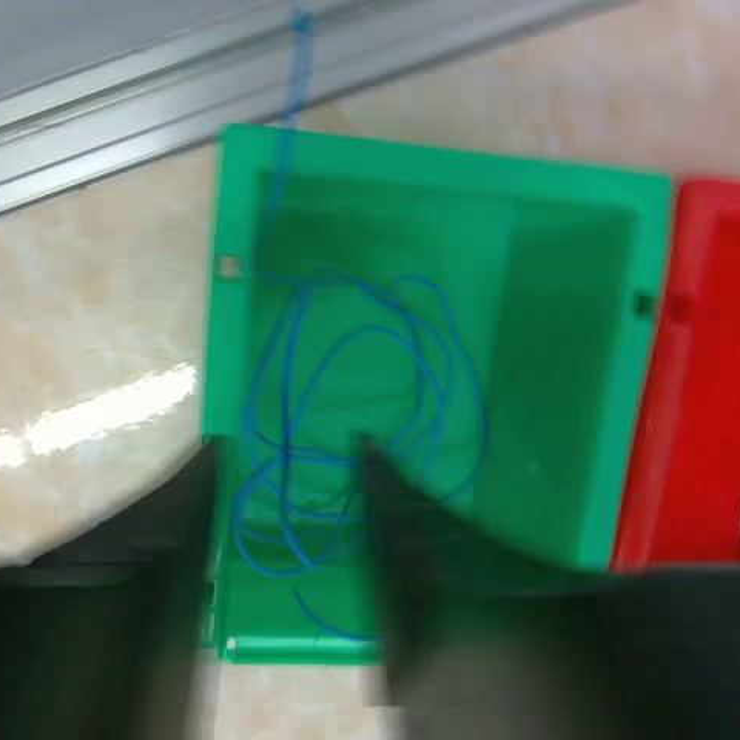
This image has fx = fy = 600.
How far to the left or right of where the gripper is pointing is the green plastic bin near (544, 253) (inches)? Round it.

3 in to the right

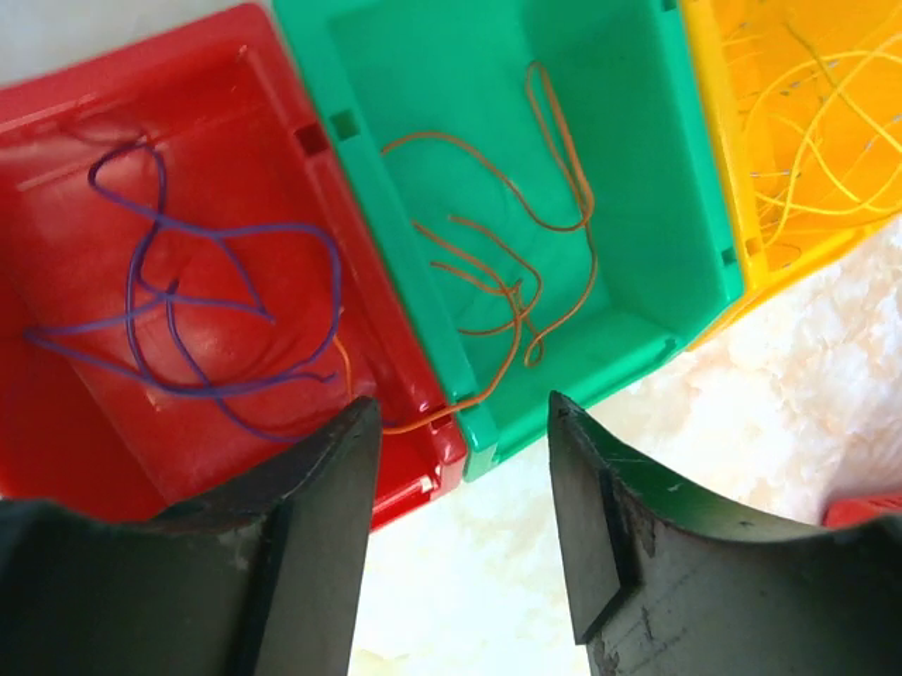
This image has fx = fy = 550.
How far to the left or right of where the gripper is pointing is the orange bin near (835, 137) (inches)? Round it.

7 in to the right

